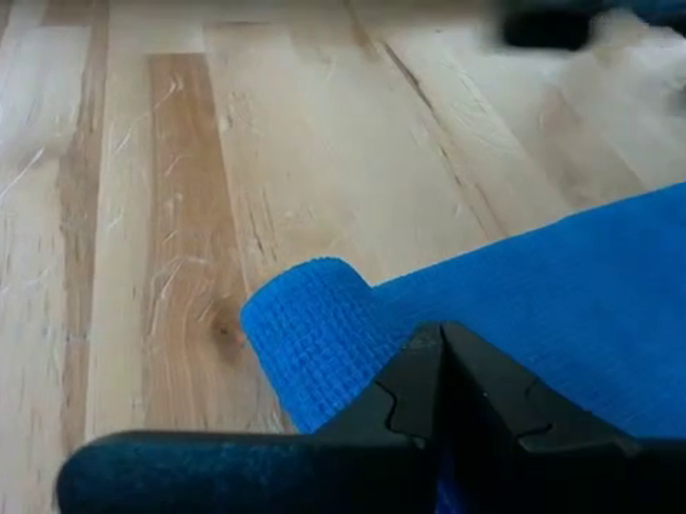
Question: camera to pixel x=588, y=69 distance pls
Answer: 7.6 inches.

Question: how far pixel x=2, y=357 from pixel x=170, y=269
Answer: 1.4 inches.

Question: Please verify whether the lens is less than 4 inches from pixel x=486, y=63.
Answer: No.

